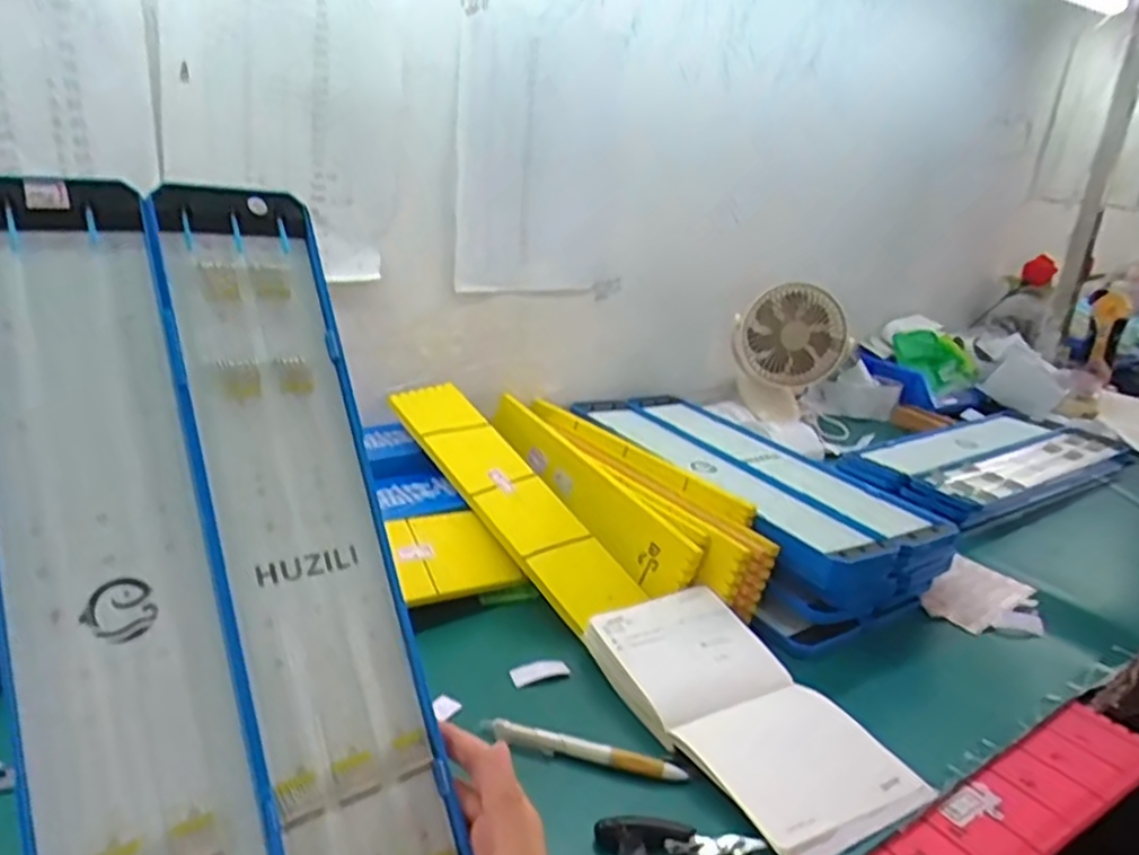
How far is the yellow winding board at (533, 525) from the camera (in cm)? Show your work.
Edges: (421, 388), (608, 611)
Real span across the line of sight ≈ 29.3 cm
Span in the image = √((608 - 421)² + (611 - 388)²) = 291 px
Focal length ≈ 740 px
Distance from the camera = focal length · real span / span in the image = 740 · 29.3 / 291 = 74.5 cm
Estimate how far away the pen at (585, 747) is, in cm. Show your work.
Edges: (481, 726), (689, 776)
Real span across the line of sight ≈ 14.9 cm
Span in the image = √((689 - 481)² + (776 - 726)²) = 214 px
Distance from the camera = focal length · real span / span in the image = 740 · 14.9 / 214 = 51.5 cm
